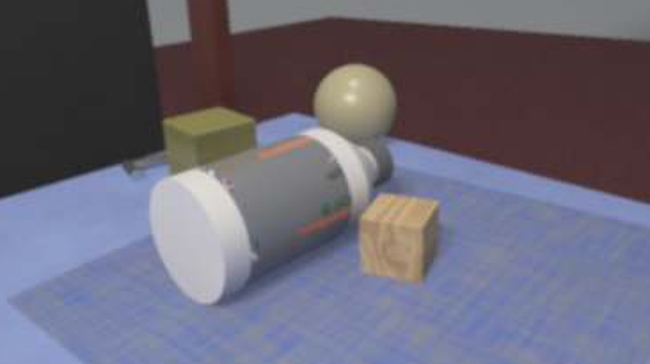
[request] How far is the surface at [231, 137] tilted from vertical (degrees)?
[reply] 0
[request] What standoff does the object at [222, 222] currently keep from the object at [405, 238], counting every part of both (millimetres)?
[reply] 5
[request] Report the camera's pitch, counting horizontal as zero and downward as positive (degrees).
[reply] 23
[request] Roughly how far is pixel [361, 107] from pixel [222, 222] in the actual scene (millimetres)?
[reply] 220
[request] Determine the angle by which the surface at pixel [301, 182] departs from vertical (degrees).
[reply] 39
